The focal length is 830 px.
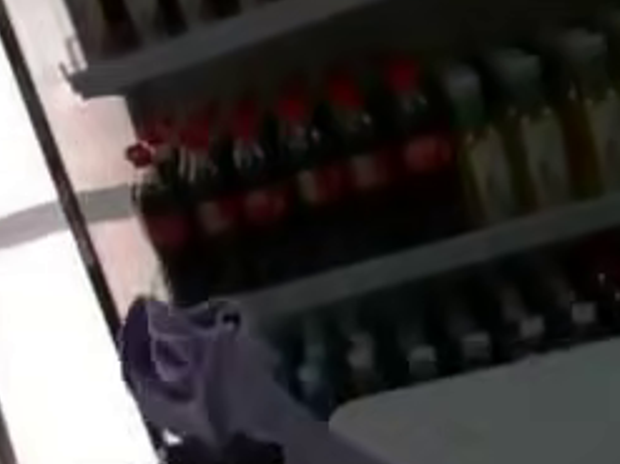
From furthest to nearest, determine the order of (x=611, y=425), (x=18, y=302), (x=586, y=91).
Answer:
(x=18, y=302) → (x=586, y=91) → (x=611, y=425)

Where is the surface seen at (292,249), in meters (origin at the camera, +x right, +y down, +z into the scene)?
(-0.028, 0.024, 1.142)

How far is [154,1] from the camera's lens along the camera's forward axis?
1.086 meters

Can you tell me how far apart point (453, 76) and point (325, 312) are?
0.421 meters

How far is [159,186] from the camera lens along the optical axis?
3.684ft

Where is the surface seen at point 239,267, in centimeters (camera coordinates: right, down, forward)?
(-10.0, 4.8, 114.7)

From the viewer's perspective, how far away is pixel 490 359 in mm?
1160

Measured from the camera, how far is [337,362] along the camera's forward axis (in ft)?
3.981

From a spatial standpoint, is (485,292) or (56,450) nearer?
(485,292)

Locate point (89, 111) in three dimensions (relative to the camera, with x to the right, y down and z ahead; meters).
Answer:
(-0.408, -0.223, 1.493)

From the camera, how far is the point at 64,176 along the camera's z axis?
3.355ft

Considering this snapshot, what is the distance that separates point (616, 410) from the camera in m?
0.526

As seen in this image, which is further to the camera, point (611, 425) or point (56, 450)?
point (56, 450)

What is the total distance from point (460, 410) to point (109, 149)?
3.484 feet

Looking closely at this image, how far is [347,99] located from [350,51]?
281mm

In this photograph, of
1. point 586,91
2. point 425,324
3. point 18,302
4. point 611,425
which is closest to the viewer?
point 611,425

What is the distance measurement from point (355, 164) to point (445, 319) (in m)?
0.302

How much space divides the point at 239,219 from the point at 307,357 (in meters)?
0.251

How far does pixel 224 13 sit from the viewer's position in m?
1.105

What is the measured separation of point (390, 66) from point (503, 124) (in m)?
0.175

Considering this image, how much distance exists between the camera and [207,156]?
1.116 metres

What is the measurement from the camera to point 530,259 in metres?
1.319

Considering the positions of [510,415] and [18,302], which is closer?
[510,415]
